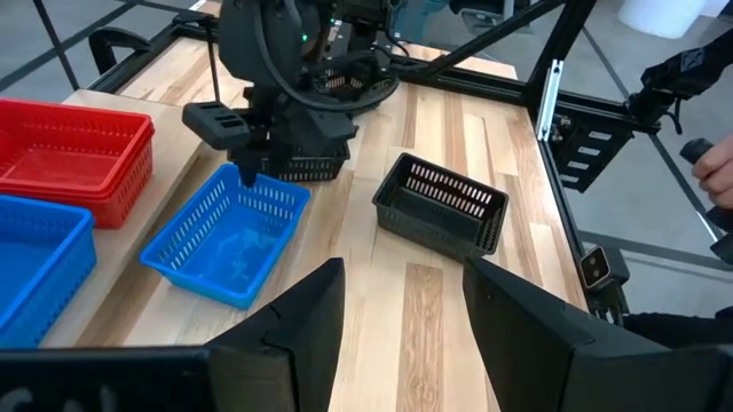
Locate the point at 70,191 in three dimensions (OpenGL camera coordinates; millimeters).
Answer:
(-277, 17, -339)

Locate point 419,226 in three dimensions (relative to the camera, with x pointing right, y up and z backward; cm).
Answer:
(6.2, -2.0, -46.1)

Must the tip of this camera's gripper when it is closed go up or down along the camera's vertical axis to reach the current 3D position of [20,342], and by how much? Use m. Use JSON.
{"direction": "down", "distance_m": 0.079}

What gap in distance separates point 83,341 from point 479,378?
382 mm

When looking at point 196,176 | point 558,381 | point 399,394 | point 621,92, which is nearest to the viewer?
point 558,381

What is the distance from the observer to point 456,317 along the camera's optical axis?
426 mm

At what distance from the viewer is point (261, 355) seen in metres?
0.051

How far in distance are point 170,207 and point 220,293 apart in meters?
0.165

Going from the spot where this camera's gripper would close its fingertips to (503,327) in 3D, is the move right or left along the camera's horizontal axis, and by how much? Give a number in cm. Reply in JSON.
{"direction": "right", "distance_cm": 1.9}

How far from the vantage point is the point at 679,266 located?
1.978m

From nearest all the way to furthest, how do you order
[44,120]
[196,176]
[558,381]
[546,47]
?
[558,381] < [44,120] < [196,176] < [546,47]

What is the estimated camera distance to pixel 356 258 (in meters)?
0.459

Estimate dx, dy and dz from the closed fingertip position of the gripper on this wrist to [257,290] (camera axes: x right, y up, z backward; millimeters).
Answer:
(-126, -63, -269)

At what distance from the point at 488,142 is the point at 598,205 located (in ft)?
6.275

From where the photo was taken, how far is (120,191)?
37.1 centimetres

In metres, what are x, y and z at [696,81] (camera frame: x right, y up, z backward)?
(0.619, 0.242, -0.695)

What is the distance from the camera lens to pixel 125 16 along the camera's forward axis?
252.5cm

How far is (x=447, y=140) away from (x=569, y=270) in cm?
29.3

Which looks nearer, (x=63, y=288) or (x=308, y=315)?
(x=308, y=315)

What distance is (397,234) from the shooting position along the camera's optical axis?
1.609 ft

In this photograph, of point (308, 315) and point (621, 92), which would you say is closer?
point (308, 315)

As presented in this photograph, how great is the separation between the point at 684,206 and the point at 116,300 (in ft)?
9.856

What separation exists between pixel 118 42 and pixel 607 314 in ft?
2.835

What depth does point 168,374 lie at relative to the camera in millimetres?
36

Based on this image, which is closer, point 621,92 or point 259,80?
point 259,80

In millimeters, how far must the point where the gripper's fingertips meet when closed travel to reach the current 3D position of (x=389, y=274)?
347

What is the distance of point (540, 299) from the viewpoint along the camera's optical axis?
0.076m
